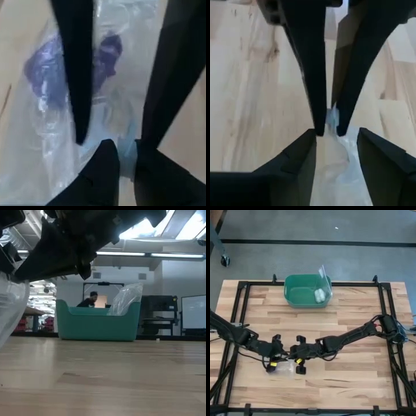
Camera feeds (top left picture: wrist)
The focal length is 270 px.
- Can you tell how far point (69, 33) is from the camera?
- about 9.0 cm
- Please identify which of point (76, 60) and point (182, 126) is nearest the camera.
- point (76, 60)
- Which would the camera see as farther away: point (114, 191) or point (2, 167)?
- point (2, 167)
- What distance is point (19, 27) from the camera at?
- about 29.2 cm
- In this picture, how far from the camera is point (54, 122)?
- about 22.2 cm
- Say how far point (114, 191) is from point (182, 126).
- about 16.5 cm
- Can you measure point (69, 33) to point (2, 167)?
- about 15.4 cm
